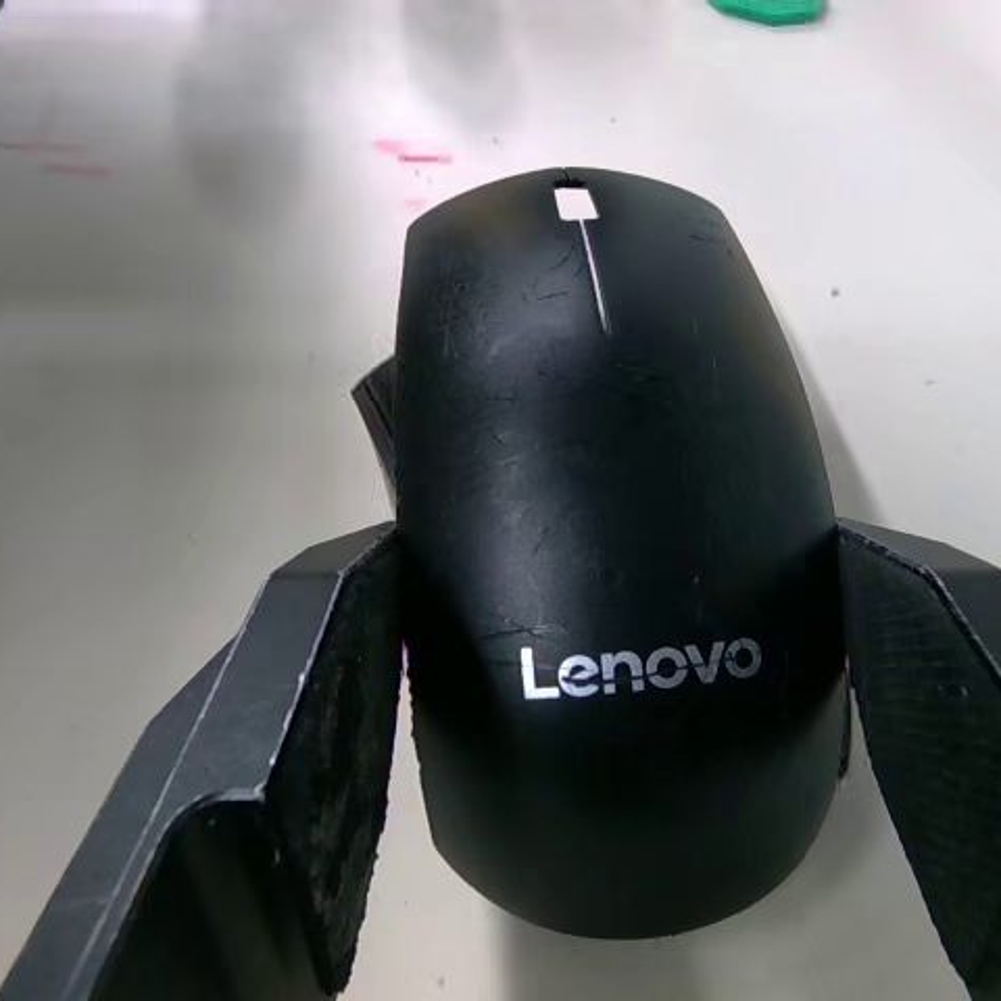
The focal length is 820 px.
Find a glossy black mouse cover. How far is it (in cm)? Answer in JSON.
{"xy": [624, 630], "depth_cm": 8.3}
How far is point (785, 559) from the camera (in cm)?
9.2
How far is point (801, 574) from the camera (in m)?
0.093
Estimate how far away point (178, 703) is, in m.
0.061
